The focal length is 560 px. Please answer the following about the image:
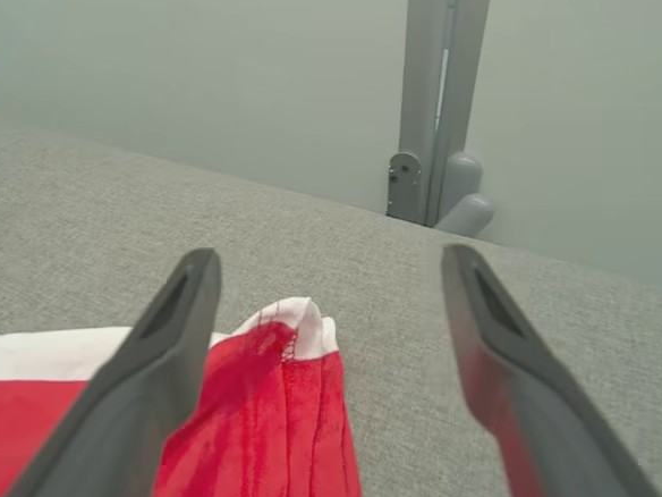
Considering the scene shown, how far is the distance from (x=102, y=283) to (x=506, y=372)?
10.03 inches

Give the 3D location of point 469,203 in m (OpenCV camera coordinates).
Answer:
(0.159, -0.051, 0.640)

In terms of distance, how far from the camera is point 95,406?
0.075 meters

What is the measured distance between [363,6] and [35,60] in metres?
0.511

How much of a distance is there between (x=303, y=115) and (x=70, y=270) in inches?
15.65

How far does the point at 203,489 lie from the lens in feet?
0.668

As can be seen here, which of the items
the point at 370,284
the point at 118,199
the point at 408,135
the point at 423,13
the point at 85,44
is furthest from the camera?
the point at 85,44

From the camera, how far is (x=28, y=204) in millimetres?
347

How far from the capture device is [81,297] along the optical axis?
0.924ft

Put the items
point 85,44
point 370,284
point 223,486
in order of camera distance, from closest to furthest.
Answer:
1. point 223,486
2. point 370,284
3. point 85,44

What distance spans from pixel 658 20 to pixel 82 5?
24.82 inches

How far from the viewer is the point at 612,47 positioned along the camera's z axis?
1.574ft

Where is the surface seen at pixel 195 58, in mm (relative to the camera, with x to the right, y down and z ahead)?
(-161, -227, 653)

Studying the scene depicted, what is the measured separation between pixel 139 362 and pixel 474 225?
1.988ft

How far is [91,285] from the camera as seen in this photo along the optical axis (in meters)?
0.290

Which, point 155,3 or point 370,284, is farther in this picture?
point 155,3

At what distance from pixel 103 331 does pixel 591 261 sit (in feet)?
1.755

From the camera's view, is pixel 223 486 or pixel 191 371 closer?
pixel 191 371

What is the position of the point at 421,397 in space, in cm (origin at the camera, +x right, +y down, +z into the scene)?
(3.9, 6.4, 24.5)

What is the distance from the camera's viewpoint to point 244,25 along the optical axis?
0.599 metres

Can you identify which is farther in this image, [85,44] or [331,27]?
[85,44]

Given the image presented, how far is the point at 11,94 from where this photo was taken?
0.837 m

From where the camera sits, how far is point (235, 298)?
11.12 inches
